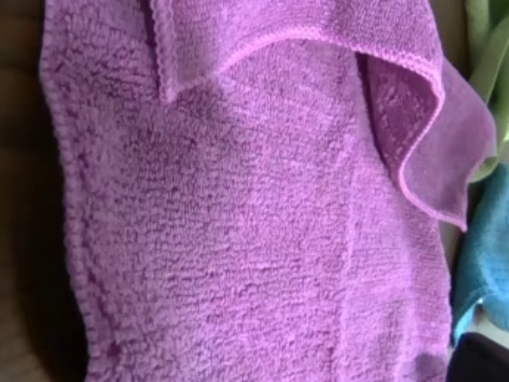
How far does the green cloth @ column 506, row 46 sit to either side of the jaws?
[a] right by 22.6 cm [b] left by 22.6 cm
a
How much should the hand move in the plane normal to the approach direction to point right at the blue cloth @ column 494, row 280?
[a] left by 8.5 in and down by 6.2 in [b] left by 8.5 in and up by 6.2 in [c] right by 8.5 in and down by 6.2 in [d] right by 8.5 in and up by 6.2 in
c
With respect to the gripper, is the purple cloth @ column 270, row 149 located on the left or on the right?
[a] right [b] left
a
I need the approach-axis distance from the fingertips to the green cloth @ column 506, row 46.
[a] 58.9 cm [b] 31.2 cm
b
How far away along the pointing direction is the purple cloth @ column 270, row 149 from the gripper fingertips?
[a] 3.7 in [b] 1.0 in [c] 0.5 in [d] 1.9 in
a
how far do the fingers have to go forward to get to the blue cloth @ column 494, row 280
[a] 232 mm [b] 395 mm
a
